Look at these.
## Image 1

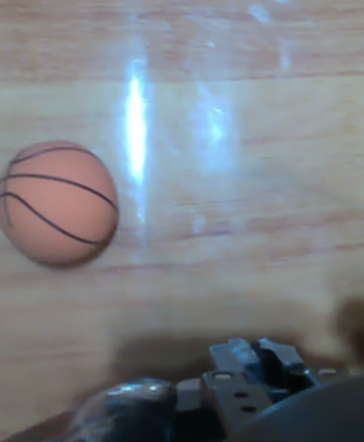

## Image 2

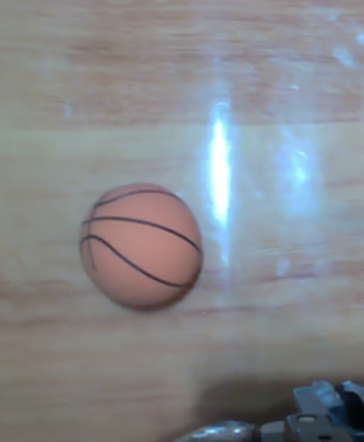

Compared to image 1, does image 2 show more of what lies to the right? no
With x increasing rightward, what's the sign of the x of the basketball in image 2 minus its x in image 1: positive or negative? positive
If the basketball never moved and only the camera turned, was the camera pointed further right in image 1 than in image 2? yes
